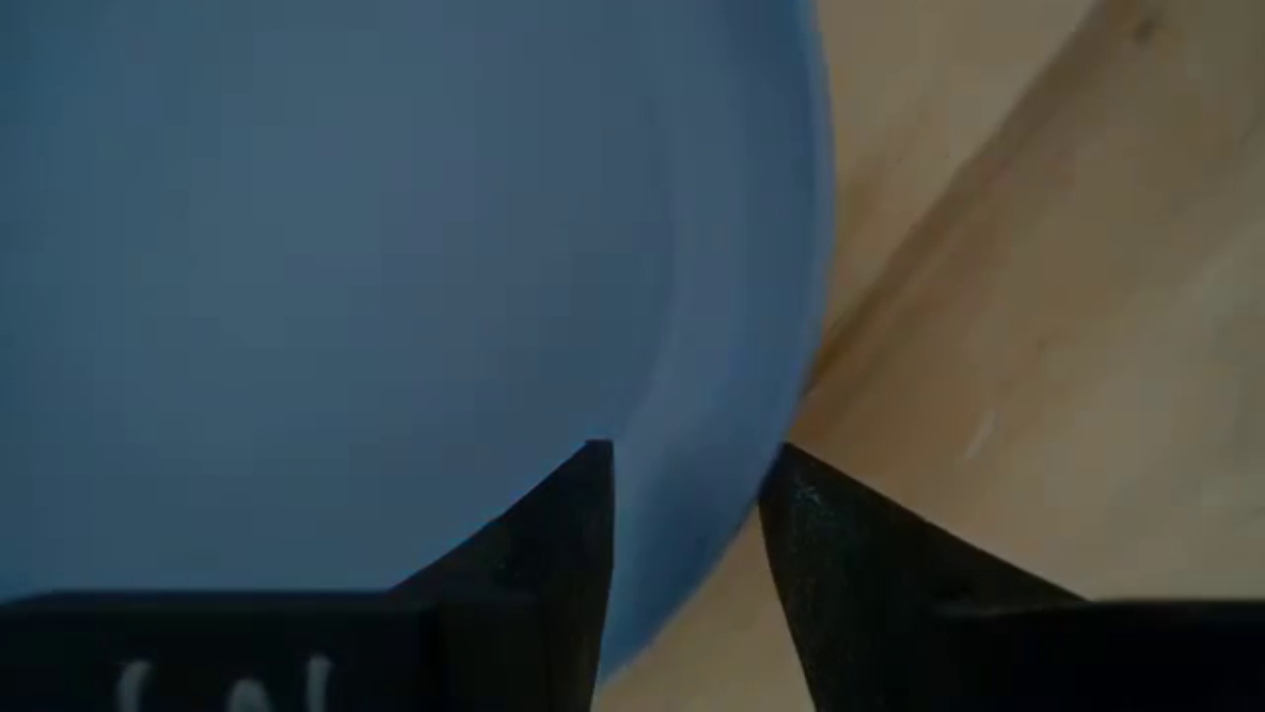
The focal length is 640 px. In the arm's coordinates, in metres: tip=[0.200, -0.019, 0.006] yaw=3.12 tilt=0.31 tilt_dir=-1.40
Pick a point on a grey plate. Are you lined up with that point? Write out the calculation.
Grey plate: at (416, 234)
Going straight down, the gripper lands at: (696, 474)
Gap right in the picture ≈ -0.053 m
Gap up in the picture ≈ 0.043 m
Picture right, in the arm's axes = (cos(yaw), sin(yaw)) = (cos(3.12), sin(3.12)) = (-1.000, 0.022)
Picture up, in the arm's axes = (-sin(yaw), cos(yaw)) = (-0.022, -1.000)
Move = gap right × picture right + gap up × picture up = -0.053 × (-1.000, 0.022) + 0.043 × (-0.022, -1.000) = (0.052, -0.044) m
Target = tip + move = (0.200, -0.019) + (0.052, -0.044) = (0.252, -0.063) m
Length of the move = √(0.052² + (-0.044)²) = 0.068 m
Lined up (within 0.02 m)? 0.068 ≥ 0.02, so no
